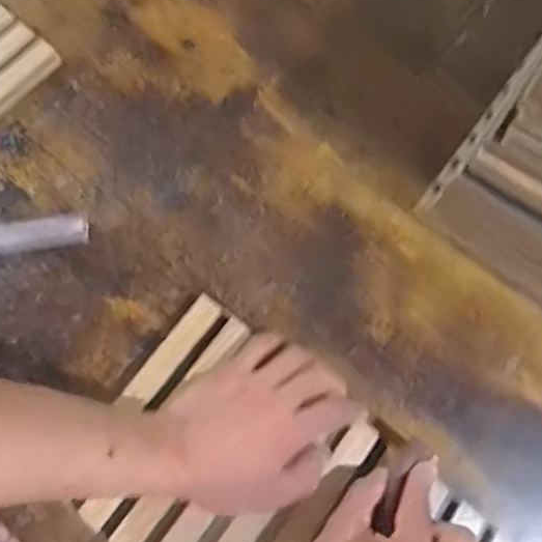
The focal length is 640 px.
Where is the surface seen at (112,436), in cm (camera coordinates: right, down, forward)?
(-10.2, 10.2, 41.8)

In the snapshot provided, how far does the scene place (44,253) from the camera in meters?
0.56

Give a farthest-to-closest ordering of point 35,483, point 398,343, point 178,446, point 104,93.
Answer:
point 104,93 > point 398,343 > point 178,446 > point 35,483

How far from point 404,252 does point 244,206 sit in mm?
149

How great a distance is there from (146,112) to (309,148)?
0.16 metres

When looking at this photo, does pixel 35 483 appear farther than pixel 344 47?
No

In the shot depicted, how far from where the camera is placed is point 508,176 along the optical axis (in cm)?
43.8

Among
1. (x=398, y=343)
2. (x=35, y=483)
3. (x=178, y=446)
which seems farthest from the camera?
(x=398, y=343)

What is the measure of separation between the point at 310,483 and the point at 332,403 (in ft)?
0.20

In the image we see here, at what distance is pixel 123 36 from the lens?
2.026ft

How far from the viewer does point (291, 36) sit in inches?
23.42

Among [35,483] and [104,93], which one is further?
[104,93]

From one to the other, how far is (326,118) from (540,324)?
26.2cm

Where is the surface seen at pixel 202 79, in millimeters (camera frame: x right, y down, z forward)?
(-69, -192, 614)

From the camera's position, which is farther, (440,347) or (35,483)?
(440,347)

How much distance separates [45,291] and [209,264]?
14.6 centimetres

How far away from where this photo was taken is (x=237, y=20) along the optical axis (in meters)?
0.69

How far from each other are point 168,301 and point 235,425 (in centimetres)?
13.2

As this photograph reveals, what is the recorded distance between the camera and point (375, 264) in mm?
572

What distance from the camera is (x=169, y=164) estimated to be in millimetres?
596

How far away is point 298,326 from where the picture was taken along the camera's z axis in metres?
0.56

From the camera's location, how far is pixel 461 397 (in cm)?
55.1

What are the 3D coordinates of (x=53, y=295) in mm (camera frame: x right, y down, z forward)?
(-191, 20, 557)
